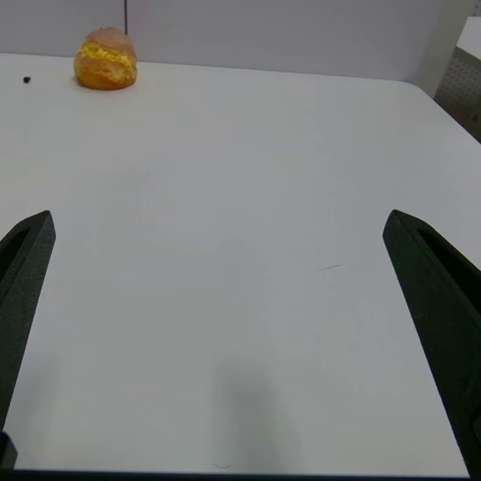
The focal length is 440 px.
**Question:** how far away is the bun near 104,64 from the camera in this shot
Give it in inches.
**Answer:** 19.4in

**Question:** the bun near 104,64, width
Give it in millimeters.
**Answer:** 71mm

